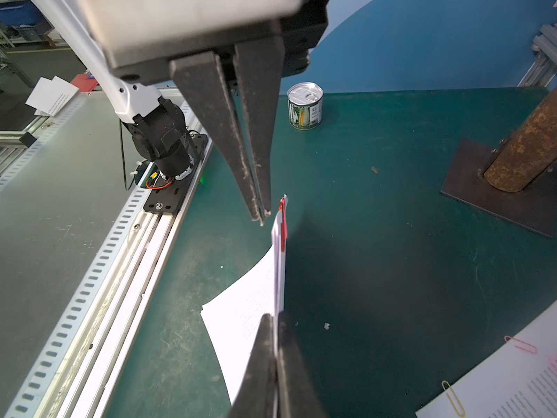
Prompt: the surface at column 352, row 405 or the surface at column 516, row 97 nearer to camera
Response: The surface at column 352, row 405

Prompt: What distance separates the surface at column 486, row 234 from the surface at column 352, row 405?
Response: 11.9 inches

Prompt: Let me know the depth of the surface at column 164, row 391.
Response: 12.0 inches

